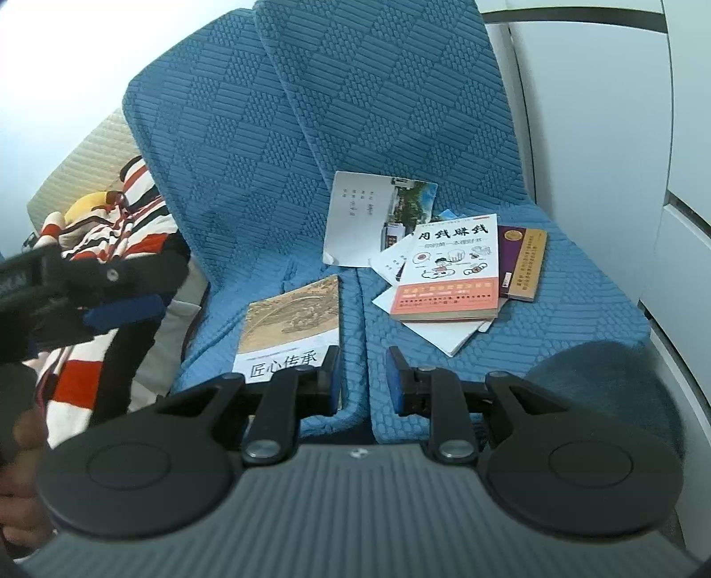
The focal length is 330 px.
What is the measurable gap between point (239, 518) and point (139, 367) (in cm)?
54.7

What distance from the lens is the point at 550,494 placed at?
4.2 cm

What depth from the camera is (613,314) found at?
1.058 feet

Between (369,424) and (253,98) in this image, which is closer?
(369,424)

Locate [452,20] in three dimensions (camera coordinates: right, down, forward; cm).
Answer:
(13.6, -40.4, 36.9)

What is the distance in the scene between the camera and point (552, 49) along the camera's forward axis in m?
0.354

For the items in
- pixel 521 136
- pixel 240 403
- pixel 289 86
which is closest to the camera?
pixel 240 403

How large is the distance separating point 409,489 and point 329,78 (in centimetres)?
52.2

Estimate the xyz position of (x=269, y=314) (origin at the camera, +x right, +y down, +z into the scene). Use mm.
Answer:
(-162, 49, 555)

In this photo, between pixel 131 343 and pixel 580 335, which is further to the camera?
pixel 131 343

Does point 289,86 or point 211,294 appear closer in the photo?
point 289,86

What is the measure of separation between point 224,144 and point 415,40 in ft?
1.213

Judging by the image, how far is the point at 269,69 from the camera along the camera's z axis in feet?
1.413

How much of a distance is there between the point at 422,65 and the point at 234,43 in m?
0.307

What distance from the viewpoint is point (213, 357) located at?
53.0 centimetres

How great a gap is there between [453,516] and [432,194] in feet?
1.844

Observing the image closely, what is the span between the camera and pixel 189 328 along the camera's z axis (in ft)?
1.994

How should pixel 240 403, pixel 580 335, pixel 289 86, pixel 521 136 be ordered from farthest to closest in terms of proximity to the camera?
pixel 521 136
pixel 289 86
pixel 580 335
pixel 240 403

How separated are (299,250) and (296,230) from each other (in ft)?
0.138

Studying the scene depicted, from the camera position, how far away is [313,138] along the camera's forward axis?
0.481 meters

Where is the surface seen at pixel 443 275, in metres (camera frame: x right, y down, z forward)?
(0.111, -0.014, 0.447)

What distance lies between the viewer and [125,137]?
122.3 centimetres

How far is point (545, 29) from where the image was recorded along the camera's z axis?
1.098 feet
